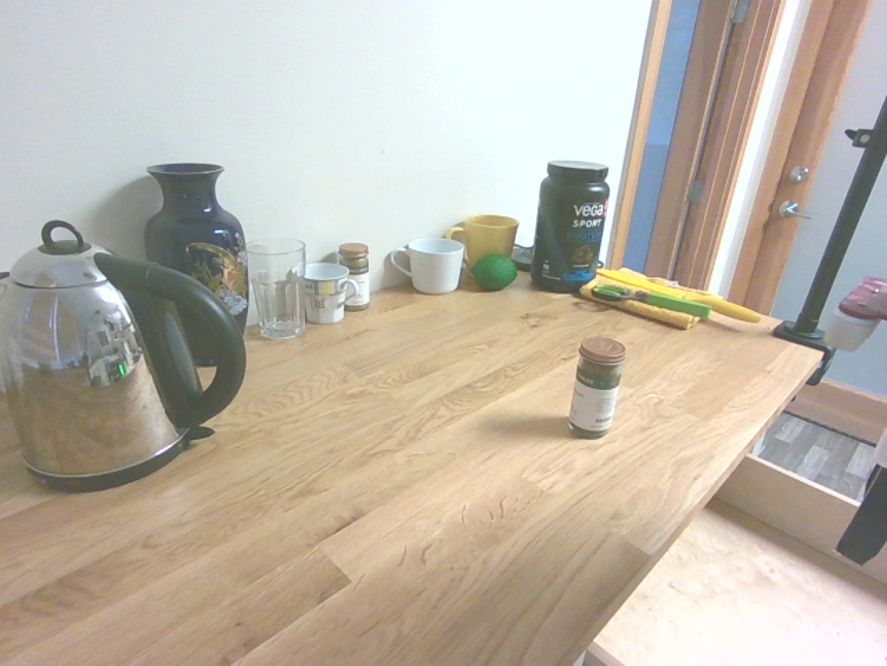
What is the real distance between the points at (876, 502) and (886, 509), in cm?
0.6
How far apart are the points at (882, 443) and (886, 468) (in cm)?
1.5
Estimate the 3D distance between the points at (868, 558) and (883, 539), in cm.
2.3
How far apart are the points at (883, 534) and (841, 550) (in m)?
0.034
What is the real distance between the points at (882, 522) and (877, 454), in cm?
8.3
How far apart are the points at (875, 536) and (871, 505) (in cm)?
2.5
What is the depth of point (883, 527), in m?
0.360
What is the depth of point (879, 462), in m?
0.314
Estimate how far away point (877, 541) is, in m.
0.366
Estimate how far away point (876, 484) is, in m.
0.352
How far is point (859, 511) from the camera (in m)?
0.367
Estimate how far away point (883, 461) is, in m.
0.311
